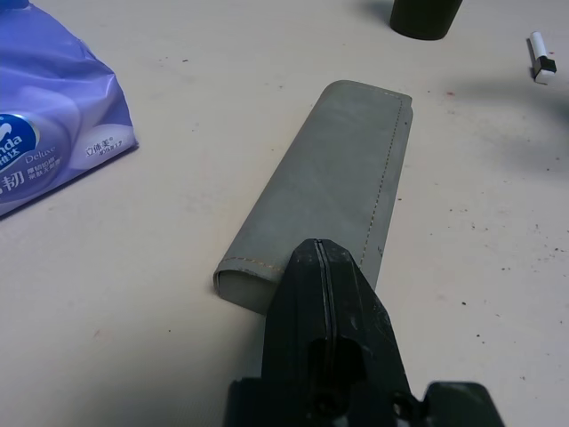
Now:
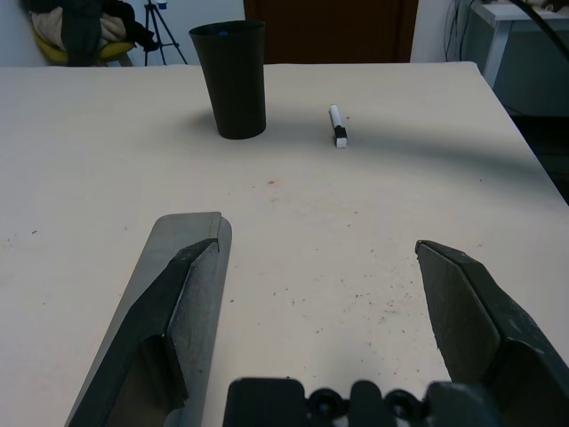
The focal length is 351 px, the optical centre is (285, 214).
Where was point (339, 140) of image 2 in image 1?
[544, 72]
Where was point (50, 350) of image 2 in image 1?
[195, 177]
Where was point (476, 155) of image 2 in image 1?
out of view
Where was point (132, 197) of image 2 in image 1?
[289, 59]
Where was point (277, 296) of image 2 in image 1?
[454, 214]
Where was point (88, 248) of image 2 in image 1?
[239, 93]
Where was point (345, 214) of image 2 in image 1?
[543, 156]
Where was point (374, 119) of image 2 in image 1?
out of view
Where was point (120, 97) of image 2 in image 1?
out of view
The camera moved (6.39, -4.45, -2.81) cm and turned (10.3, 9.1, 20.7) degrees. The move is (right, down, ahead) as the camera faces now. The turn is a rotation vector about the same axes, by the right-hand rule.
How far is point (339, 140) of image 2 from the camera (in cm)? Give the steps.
Same point in image 1: (544, 72)
Lens distortion: small
With the camera's turn undone = (544, 72) rotated by (-10.3, -9.1, -20.7) degrees = (409, 88)
Disparity in x = 409 − 339 = 70 px
Pixels from centre = 409 − 285 = 124 px
Depth = (focal length × move right − pixels from centre × move ahead) / disparity = (351 × 6.39 − 124 × (-2.81)) / 70 = (2242.89 − (-348.44)) / 70 = 2591.33 / 70 = 37.0 cm
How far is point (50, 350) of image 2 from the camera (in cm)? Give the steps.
Same point in image 1: (195, 177)
Lens distortion: small
With the camera's turn undone = (195, 177) rotated by (-10.3, -9.1, -20.7) degrees = (137, 286)
Disparity in x = 137 − 50 = 87 px
Pixels from centre = 137 − 285 = -148 px
Depth = (focal length × move right − pixels from centre × move ahead) / disparity = (351 × 6.39 − (-148) × (-2.81)) / 87 = (2242.89 − 415.88) / 87 = 1827.01 / 87 = 21.0 cm
